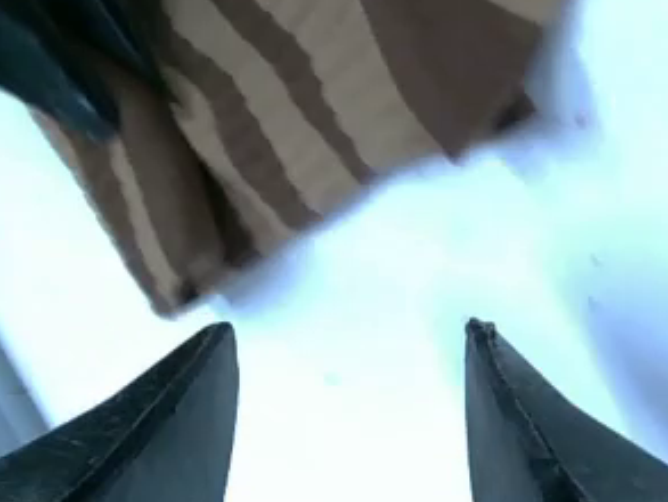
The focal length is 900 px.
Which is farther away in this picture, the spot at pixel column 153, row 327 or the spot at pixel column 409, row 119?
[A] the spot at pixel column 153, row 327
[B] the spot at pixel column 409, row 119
A
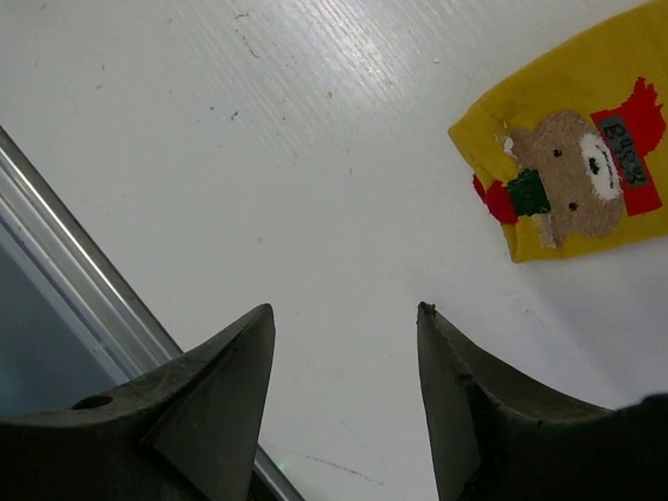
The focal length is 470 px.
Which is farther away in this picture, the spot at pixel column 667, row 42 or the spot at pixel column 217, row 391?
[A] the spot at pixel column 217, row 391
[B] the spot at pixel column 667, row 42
B
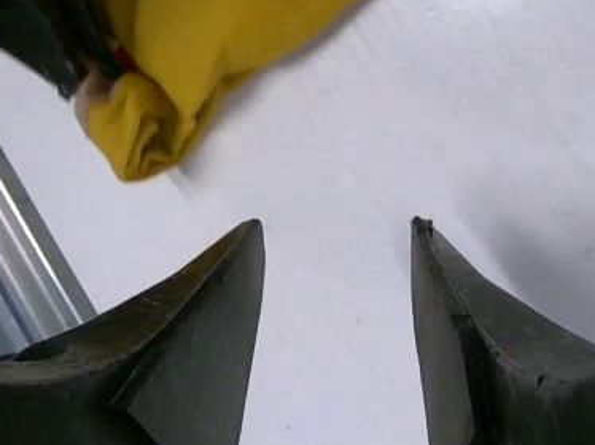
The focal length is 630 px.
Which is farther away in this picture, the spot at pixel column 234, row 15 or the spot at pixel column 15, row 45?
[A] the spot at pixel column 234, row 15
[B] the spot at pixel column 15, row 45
B
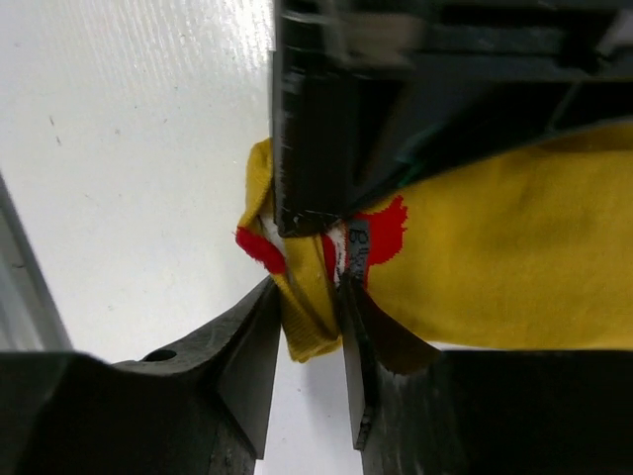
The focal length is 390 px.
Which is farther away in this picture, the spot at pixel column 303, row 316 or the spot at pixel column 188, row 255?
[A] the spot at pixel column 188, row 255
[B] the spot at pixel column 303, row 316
A
